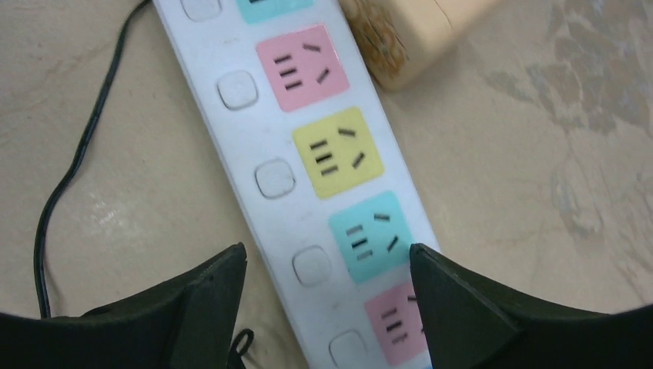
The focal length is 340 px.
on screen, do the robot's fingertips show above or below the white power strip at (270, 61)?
Below
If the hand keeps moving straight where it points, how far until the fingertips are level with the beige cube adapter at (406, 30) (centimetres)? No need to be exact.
6 cm
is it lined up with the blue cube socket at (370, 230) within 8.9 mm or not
No
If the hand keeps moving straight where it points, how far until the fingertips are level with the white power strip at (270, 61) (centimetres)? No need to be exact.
6 cm
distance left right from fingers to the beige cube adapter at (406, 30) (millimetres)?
Right by 32 mm
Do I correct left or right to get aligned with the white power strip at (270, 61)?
Left
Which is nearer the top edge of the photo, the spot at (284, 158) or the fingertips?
The spot at (284, 158)
